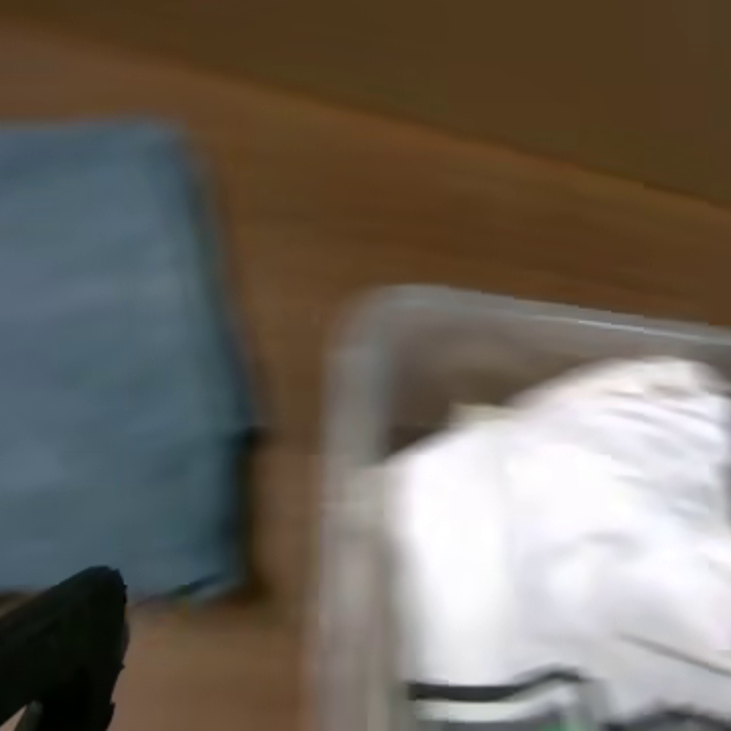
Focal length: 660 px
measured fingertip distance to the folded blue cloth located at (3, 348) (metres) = 0.286
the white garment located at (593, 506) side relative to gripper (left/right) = right
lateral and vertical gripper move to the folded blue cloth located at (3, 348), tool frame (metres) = 0.202 to the left / 0.050 down
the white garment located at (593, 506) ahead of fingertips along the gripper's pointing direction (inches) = 5.8
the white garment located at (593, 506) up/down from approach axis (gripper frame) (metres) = 0.098 down
